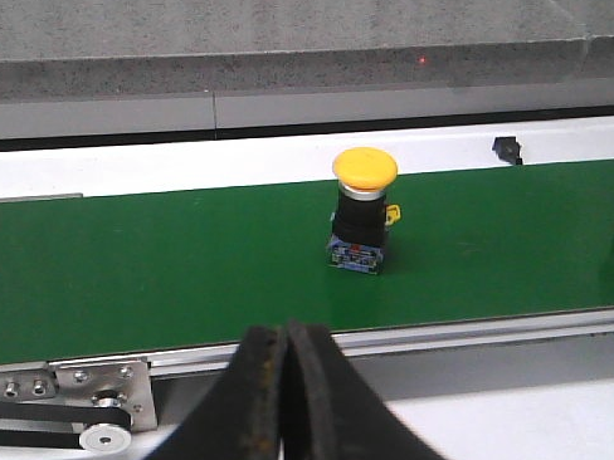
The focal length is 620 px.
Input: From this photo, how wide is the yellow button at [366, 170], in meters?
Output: 0.036 m.
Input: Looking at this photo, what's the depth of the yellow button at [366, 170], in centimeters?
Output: 35.4 cm.
